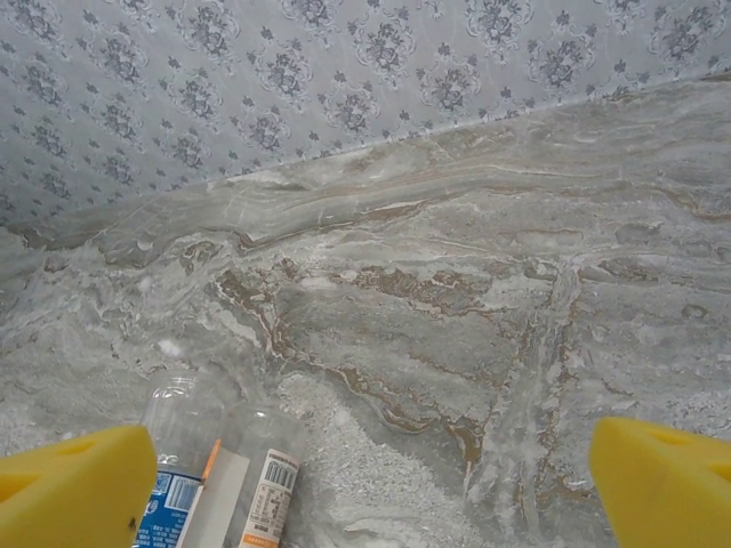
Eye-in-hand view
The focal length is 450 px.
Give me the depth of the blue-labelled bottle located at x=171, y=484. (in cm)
28.1 cm.
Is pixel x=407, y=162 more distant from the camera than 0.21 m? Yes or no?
Yes.
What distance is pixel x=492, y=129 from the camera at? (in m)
0.483 m.
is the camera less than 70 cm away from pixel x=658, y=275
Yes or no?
Yes.
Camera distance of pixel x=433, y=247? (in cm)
40.6 cm.
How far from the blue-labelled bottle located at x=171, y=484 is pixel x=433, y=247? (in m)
0.273 m.
